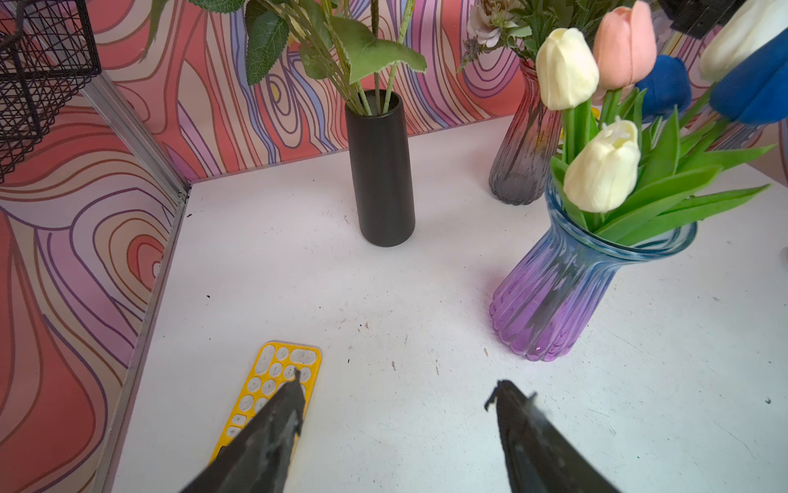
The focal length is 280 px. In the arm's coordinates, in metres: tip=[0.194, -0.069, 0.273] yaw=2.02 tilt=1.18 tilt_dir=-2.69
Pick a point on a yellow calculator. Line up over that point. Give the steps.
Yellow calculator: at (283, 358)
Going straight down, the gripper lands at: (400, 464)
Gap right in the picture ≈ -0.151 m
Gap up in the picture ≈ 0.105 m
Picture right, in the arm's axes = (cos(yaw), sin(yaw)) = (cos(2.02), sin(2.02)) = (-0.434, 0.901)
Picture up, in the arm's axes = (-sin(yaw), cos(yaw)) = (-0.901, -0.434)
Move = gap right × picture right + gap up × picture up = -0.151 × (-0.434, 0.901) + 0.105 × (-0.901, -0.434) = (-0.029, -0.182) m
Goal = tip + move = (0.194, -0.069) + (-0.029, -0.182) = (0.165, -0.251) m
Distance to move = √((-0.029)² + (-0.182)²) = 0.184 m
Lined up before the move (within 0.02 m)? 0.184 ≥ 0.02, so no
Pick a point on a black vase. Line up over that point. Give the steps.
Black vase: at (379, 132)
Going straight down, the gripper lands at: (400, 464)
Gap right in the picture ≈ -0.019 m
Gap up in the picture ≈ 0.279 m
Picture right, in the arm's axes = (cos(yaw), sin(yaw)) = (cos(2.02), sin(2.02)) = (-0.434, 0.901)
Picture up, in the arm's axes = (-sin(yaw), cos(yaw)) = (-0.901, -0.434)
Move = gap right × picture right + gap up × picture up = -0.019 × (-0.434, 0.901) + 0.279 × (-0.901, -0.434) = (-0.243, -0.138) m
Goal = tip + move = (0.194, -0.069) + (-0.243, -0.138) = (-0.049, -0.207) m
Distance to move = √((-0.243)² + (-0.138)²) = 0.279 m
Lined up before the move (within 0.02 m)? 0.279 ≥ 0.02, so no
